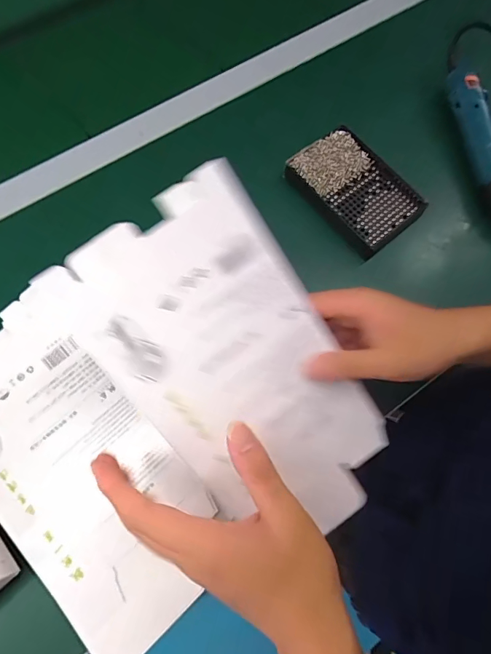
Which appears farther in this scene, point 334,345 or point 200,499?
point 200,499

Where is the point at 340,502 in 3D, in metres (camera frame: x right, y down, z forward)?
(0.078, 0.144, 0.343)

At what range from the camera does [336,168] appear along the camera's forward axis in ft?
1.506

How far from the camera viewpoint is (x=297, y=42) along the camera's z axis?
1.805 feet

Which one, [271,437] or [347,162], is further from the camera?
[347,162]

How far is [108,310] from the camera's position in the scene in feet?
0.902

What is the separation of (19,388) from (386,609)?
0.422 m

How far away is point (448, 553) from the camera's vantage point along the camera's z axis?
0.385 metres

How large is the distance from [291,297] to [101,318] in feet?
0.430

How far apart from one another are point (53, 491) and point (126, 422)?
78 mm

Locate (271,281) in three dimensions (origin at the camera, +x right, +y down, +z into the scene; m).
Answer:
(0.019, -0.033, 0.294)

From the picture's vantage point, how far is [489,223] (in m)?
0.456

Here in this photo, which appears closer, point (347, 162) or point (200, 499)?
point (200, 499)

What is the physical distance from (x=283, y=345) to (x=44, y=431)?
0.223 meters

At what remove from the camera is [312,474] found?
1.091 feet

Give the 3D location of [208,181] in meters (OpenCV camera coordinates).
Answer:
(-0.023, -0.092, 0.261)

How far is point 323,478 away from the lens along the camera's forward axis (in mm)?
336

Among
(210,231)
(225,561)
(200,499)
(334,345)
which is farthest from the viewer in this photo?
(200,499)

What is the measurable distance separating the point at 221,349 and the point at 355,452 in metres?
0.143

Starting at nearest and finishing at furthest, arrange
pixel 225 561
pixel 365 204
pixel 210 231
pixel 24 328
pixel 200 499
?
pixel 225 561, pixel 210 231, pixel 200 499, pixel 24 328, pixel 365 204

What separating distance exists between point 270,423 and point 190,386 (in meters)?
0.068

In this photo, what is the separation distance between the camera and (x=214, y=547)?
23.2 cm

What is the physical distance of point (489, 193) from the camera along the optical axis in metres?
0.448
